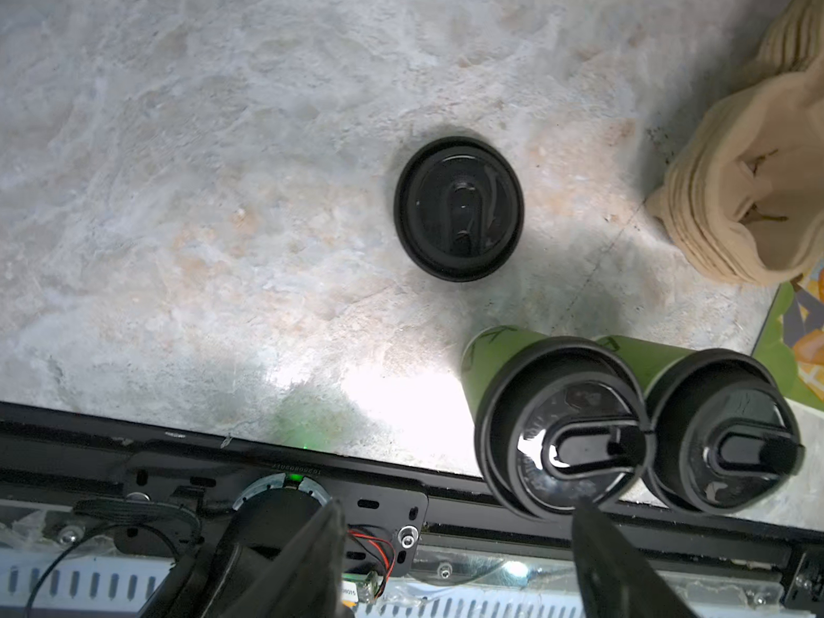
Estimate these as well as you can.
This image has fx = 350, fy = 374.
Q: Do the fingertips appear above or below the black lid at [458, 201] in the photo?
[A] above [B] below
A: [B]
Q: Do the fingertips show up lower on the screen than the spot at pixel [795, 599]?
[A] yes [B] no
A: [B]
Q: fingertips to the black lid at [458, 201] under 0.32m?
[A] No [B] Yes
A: [B]
